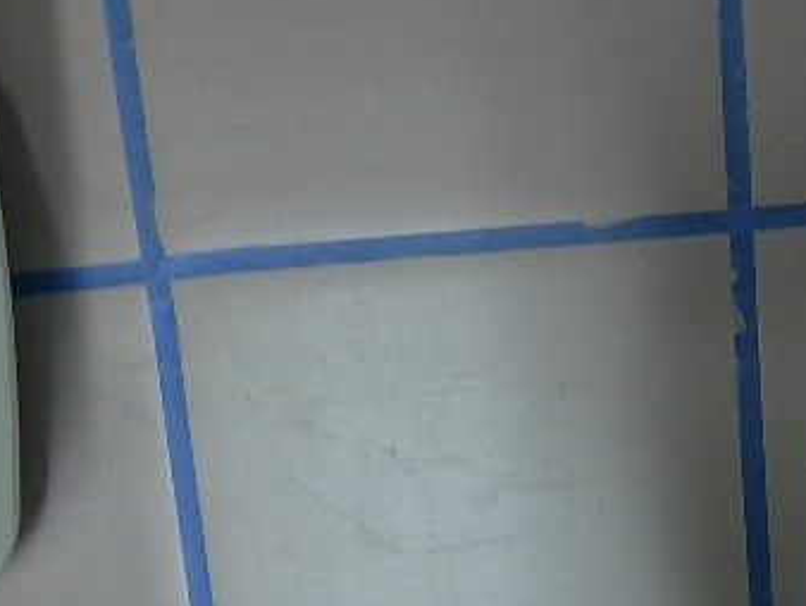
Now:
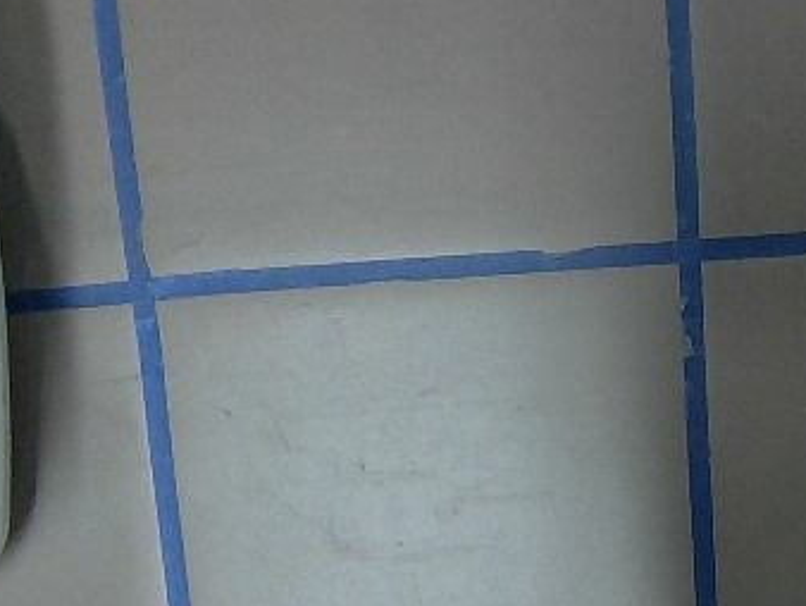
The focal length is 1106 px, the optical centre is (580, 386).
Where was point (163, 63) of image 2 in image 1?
[175, 25]
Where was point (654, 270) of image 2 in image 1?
[704, 241]
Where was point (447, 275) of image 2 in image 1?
[481, 249]
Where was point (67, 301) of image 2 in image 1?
[77, 283]
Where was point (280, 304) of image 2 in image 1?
[303, 282]
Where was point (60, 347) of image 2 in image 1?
[70, 331]
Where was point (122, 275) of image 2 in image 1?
[134, 254]
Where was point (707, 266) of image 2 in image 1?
[760, 236]
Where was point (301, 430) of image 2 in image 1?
[328, 417]
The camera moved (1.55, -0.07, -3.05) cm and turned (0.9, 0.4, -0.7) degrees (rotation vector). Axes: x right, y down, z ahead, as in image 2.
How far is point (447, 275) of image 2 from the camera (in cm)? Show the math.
Match in image 1: (481, 249)
Lens distortion: small
Corrected for the turn = (481, 249) rotated by (-0.9, -0.4, 0.7) degrees = (475, 265)
Disparity in x = 475 - 447 = 28 px
Pixels from centre = 475 - 580 = -105 px
Depth = (focal length * move right - pixels from centre * move ahead) / disparity = (1106 * 1.55 - (-105) * (-3.05)) / 28 = (1714.3 - 320.25) / 28 = 1394.05 / 28 = 49.8 cm
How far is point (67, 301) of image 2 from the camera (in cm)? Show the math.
Match in image 1: (77, 283)
Lens distortion: small
Corrected for the turn = (77, 283) rotated by (-0.9, -0.4, 0.7) degrees = (70, 294)
Disparity in y = 294 - 301 = -7 px, too small to triangulate
Depth: about 48.7 cm
